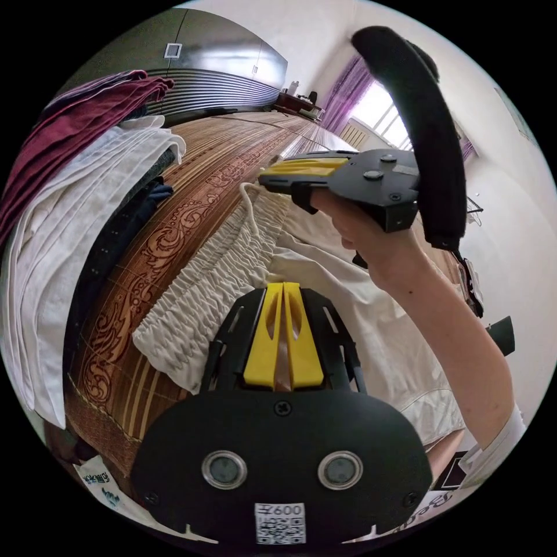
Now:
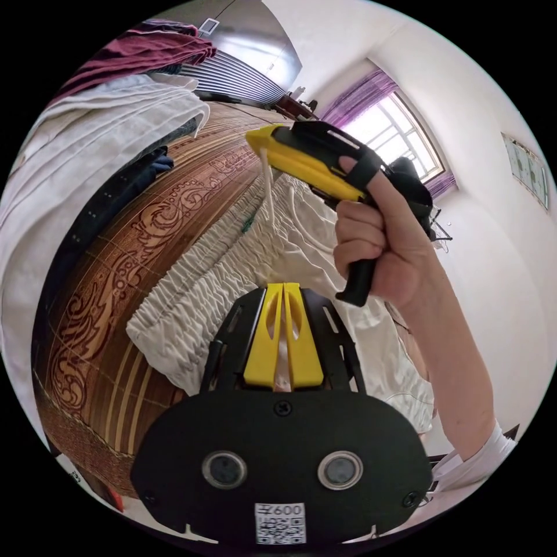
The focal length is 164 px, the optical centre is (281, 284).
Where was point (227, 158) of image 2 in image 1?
[223, 171]
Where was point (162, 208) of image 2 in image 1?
[164, 233]
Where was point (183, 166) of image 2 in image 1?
[182, 188]
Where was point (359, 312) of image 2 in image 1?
[382, 303]
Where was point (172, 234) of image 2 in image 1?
[175, 253]
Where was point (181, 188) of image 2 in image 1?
[180, 211]
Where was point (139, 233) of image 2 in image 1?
[147, 258]
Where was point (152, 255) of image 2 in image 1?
[160, 274]
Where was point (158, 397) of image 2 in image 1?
[166, 392]
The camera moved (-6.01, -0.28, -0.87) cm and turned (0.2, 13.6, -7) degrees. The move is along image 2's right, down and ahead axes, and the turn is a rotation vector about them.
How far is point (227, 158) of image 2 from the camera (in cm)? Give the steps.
Match in image 1: (223, 171)
Lens distortion: too large to triangulate
Depth by eye: about 32.8 cm
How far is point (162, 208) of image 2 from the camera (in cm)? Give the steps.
Match in image 1: (164, 233)
Lens distortion: too large to triangulate
Depth by eye: about 19.0 cm
